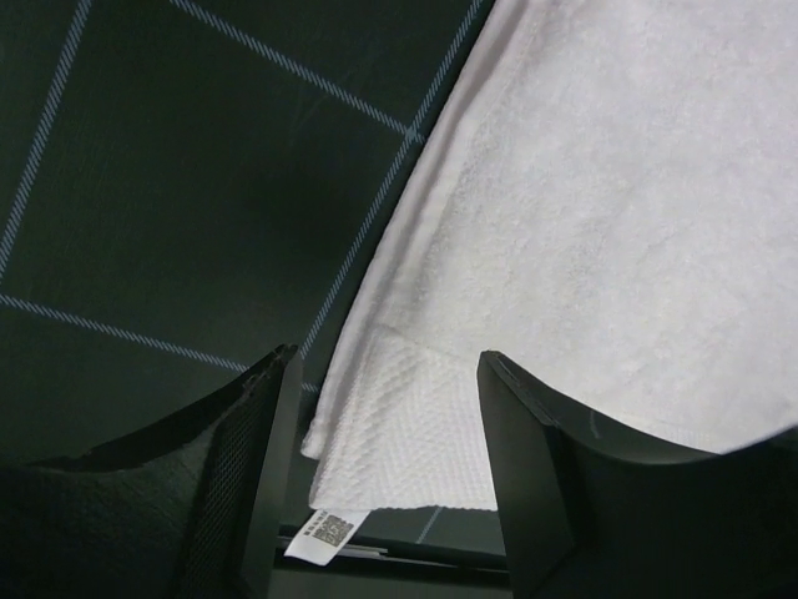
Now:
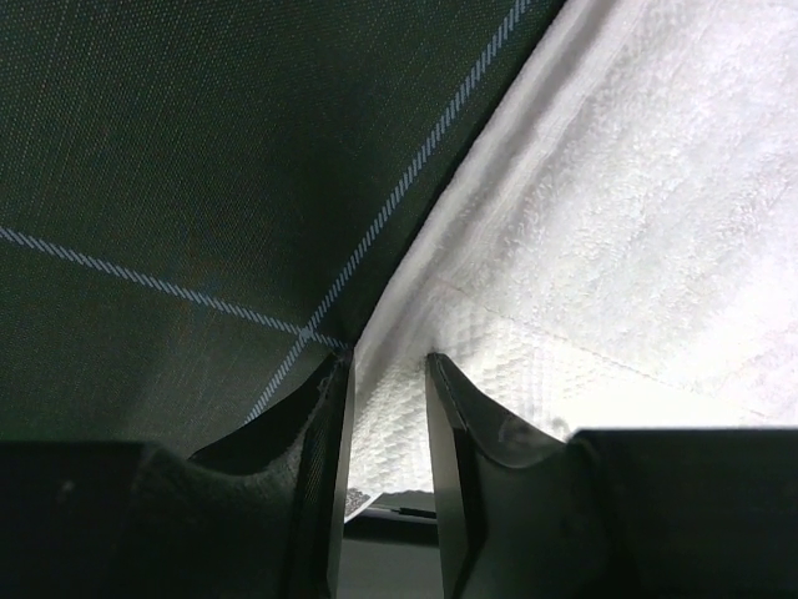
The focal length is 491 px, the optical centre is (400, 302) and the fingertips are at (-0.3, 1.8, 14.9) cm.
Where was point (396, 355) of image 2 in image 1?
[354, 386]
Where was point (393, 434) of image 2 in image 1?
[361, 457]
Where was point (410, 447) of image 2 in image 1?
[376, 467]
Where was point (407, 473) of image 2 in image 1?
[376, 491]
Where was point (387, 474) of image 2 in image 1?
[360, 494]
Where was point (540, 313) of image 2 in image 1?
[455, 344]
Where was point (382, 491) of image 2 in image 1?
[359, 511]
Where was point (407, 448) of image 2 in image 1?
[374, 468]
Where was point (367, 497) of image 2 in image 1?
[349, 525]
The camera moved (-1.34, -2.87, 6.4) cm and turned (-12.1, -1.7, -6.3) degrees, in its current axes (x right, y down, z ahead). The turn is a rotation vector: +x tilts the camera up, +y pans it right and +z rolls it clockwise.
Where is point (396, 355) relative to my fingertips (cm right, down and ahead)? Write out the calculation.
In image 1: (354, 386)
Lens distortion: small
With the camera's turn undone = (354, 386) rotated by (12.1, 1.7, 6.3) degrees = (366, 277)
Shift in y = 277 - 355 = -78 px
Pixels from centre = 277 - 302 = -25 px
Depth = (focal length * move down - pixels from centre * move ahead) / shift = (491 * (-2.87) - (-25) * 6.4) / (-78) = (-1409.17 - (-160)) / (-78) = -1249.17 / (-78) = 16.0 cm
Right of the camera = (x - centre x) * depth / focal length = (396 - 400) * 16.0 / 491 = -0.1 cm
Down from the camera = (y - centre y) * depth / focal length = (355 - 302) * 16.0 / 491 = 1.7 cm
Offset = (right, down, depth) - fingertips = (-0.1, 1.7, 16.0) - (-0.3, 1.8, 14.9) = (0.2, -0.1, 1.1) cm
Between the fingers? maybe
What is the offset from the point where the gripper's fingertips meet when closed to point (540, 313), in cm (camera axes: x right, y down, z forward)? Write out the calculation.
In image 1: (455, 344)
Lens distortion: small
With the camera's turn undone = (455, 344) rotated by (12.1, 1.7, 6.3) degrees = (471, 247)
Shift in x = 471 - 540 = -69 px
Pixels from centre = 471 - 400 = 71 px
Depth = (focal length * move right - pixels from centre * move ahead) / shift = (491 * (-1.34) - 71 * 6.4) / (-69) = (-657.94 - 454.4) / (-69) = -1112.34 / (-69) = 16.1 cm
Right of the camera = (x - centre x) * depth / focal length = (540 - 400) * 16.1 / 491 = 4.6 cm
Down from the camera = (y - centre y) * depth / focal length = (313 - 302) * 16.1 / 491 = 0.4 cm
Offset = (right, down, depth) - fingertips = (4.6, 0.4, 16.1) - (-0.3, 1.8, 14.9) = (4.9, -1.4, 1.2) cm
Between the fingers? no
